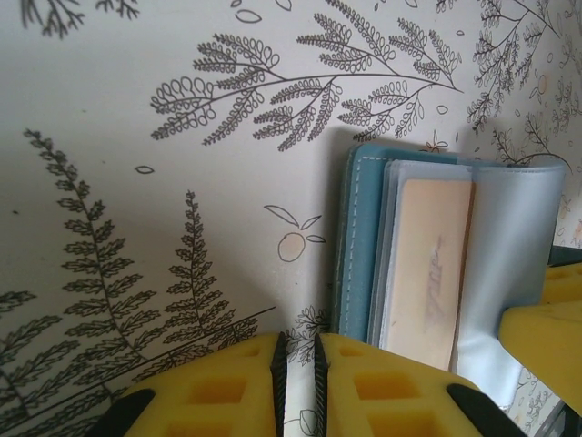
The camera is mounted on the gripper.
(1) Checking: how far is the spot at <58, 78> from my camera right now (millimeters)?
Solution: Approximately 58 millimeters
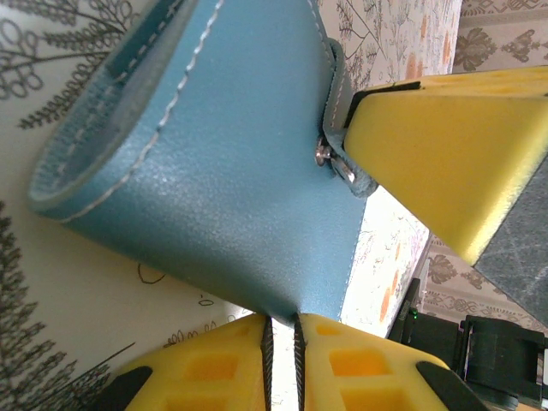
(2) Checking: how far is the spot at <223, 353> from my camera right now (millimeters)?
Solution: Approximately 69 millimeters
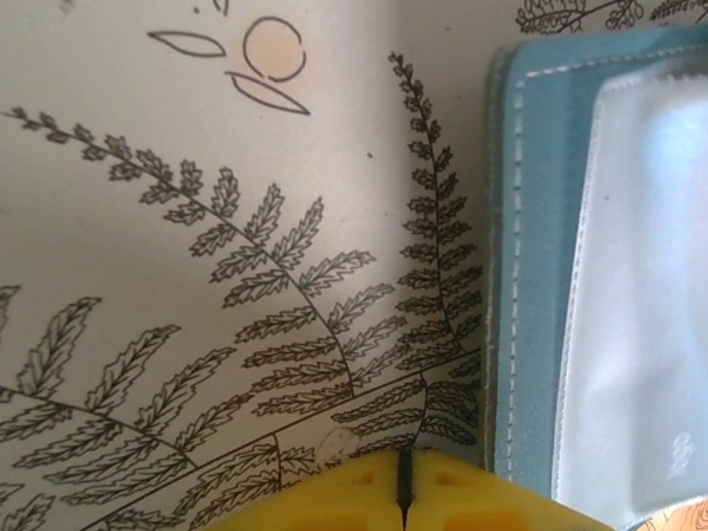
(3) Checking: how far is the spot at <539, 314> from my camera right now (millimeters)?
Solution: Approximately 76 millimeters
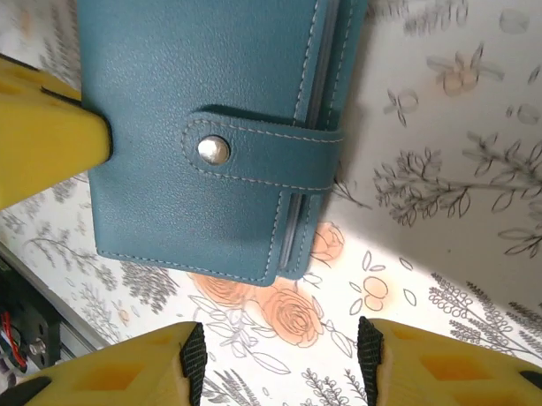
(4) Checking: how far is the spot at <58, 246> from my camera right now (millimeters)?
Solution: Approximately 255 millimeters
